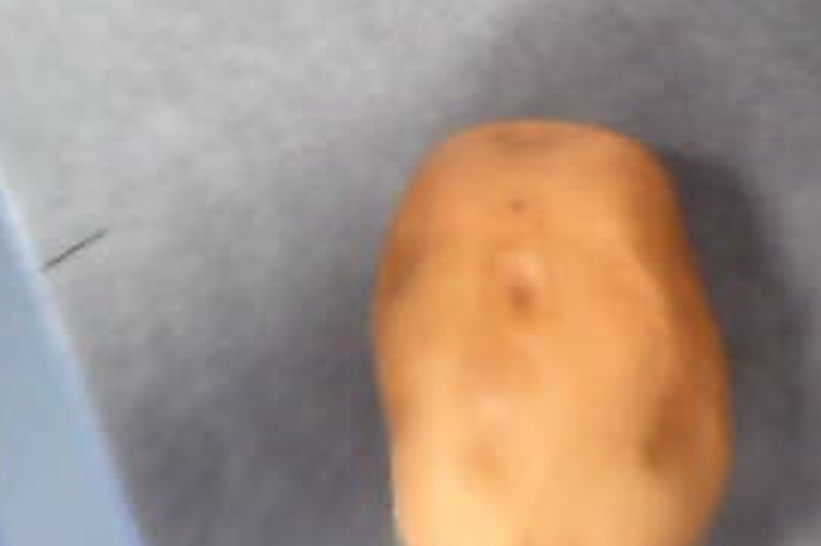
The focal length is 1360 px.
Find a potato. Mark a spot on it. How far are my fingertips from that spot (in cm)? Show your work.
Where the fingertips would meet: pixel (469, 399), depth: about 13.4 cm
Potato: pixel (544, 324), depth: about 21.9 cm
Ahead = object depth - fingertip depth = 21.9 - 13.4 = 8.5 cm
Right of the fingertips: about 1.2 cm
Down from the fingertips: about 0.4 cm
Total distance = sqrt(ahead^2 + right^2 + down^2) = sqrt(8.5^2 + 1.2^2 + 0.4^2) = 8.6 cm
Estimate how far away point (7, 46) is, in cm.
33.9
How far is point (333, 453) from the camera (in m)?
0.281
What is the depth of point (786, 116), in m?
0.271
